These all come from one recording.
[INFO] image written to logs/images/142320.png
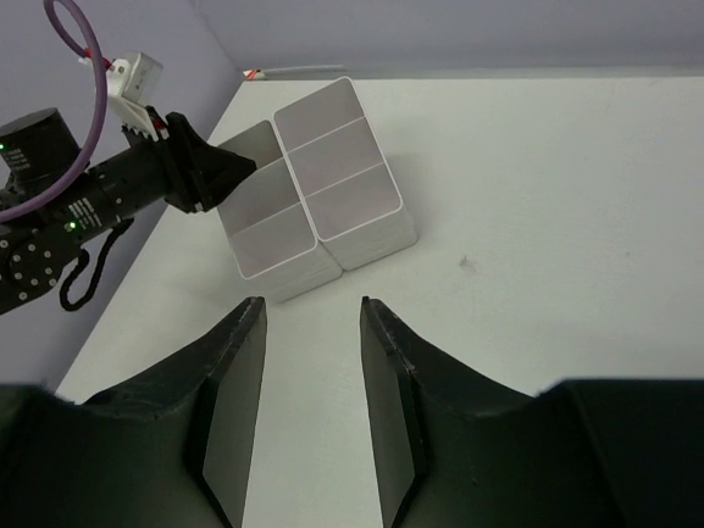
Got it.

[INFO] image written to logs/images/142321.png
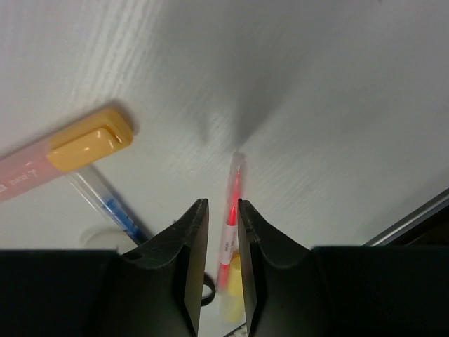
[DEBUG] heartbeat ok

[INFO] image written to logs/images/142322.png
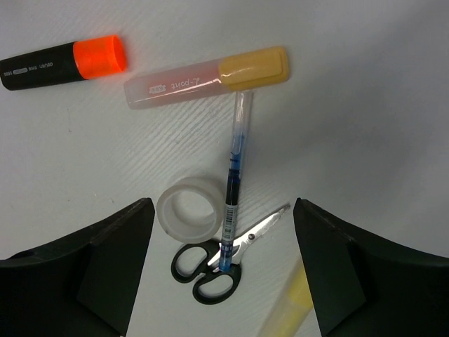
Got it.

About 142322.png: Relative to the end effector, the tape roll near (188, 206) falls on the left.
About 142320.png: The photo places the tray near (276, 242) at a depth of 0.55 metres.
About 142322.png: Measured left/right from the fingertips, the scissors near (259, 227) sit 0.03 metres right.
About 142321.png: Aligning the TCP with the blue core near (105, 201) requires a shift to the left.
